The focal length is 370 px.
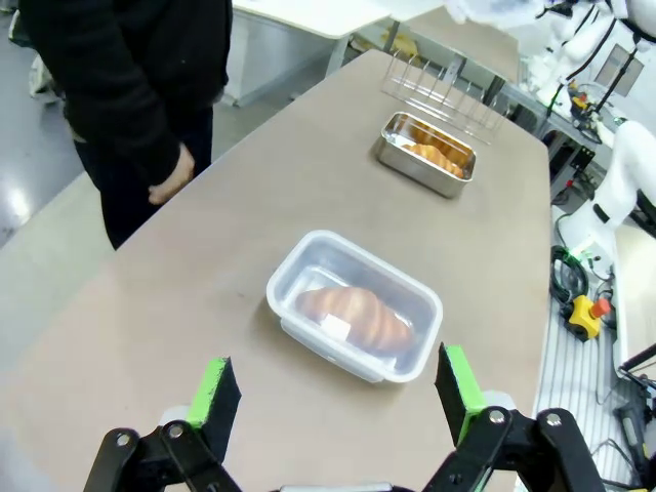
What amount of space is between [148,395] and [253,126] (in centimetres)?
201.6

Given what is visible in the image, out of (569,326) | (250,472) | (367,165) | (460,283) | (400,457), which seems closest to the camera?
(250,472)

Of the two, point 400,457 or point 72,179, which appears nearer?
point 400,457

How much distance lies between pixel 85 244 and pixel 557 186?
2410 mm

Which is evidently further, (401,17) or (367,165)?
(401,17)

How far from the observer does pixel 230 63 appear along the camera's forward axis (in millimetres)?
2052

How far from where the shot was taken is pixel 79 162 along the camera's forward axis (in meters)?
1.618

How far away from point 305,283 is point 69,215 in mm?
1527

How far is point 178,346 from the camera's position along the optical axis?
0.389m

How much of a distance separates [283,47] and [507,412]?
8.632 feet

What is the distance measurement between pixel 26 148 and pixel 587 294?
2631mm

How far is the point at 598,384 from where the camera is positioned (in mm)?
659

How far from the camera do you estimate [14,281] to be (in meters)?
1.180

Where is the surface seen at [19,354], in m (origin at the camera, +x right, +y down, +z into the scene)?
(-1.173, 0.391, 1.026)

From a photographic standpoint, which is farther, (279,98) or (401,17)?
(279,98)

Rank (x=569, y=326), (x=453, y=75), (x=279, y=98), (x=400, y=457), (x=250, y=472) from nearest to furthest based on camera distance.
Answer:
1. (x=250, y=472)
2. (x=400, y=457)
3. (x=569, y=326)
4. (x=453, y=75)
5. (x=279, y=98)

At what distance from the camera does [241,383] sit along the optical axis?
384mm

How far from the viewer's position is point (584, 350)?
2.324 ft

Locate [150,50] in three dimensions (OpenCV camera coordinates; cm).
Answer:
(-24.7, -27.8, 42.2)

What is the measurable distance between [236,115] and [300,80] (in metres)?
0.721

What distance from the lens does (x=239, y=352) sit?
40.5cm

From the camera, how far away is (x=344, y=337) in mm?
412

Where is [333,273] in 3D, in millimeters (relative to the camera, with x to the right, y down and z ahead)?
(7, 29, 491)
